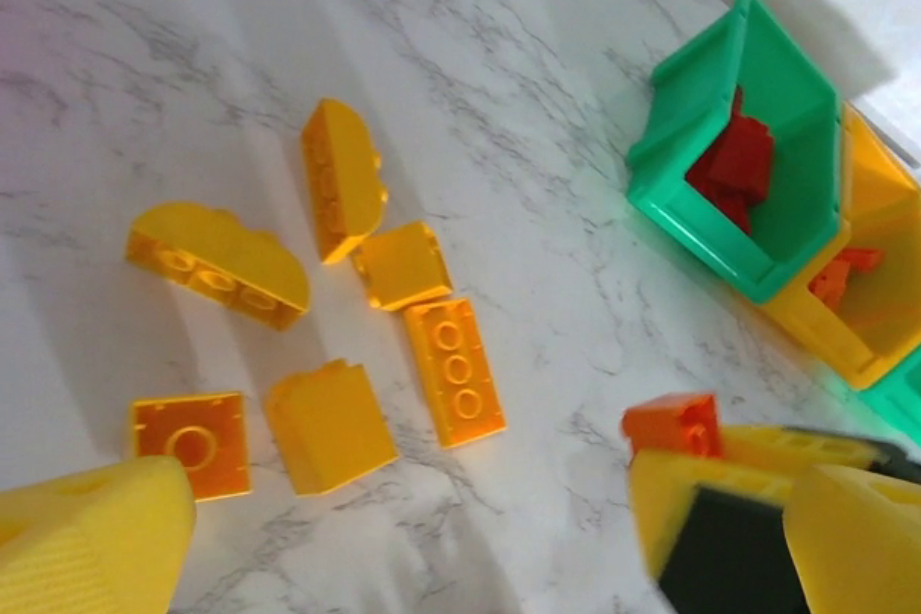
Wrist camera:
- If the gripper sweeps from the far right of the camera view to the far left, does it pass the orange lego at (x=197, y=429) before or after passing its current position?
= after
- Between saying the green bin at (x=812, y=126) is on the photo's right and saying it is on the photo's left, which is accurate, the second or the first?
= the first
